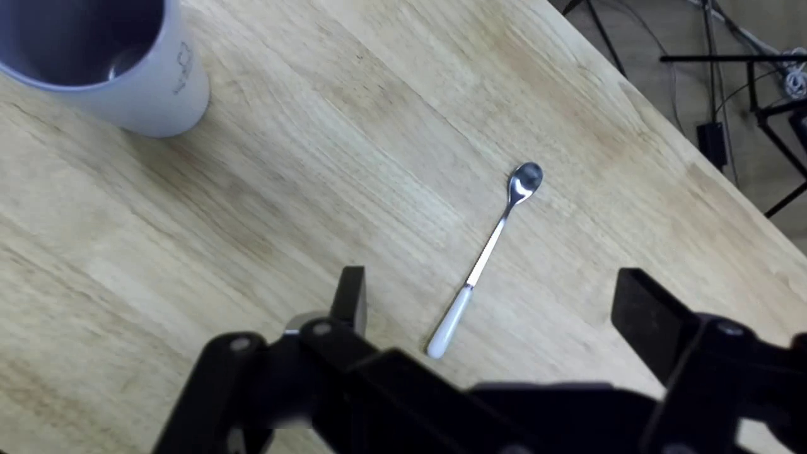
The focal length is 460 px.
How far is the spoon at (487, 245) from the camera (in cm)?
37.6
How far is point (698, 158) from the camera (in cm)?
42.0
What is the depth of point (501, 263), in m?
0.380
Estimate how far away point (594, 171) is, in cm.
39.8
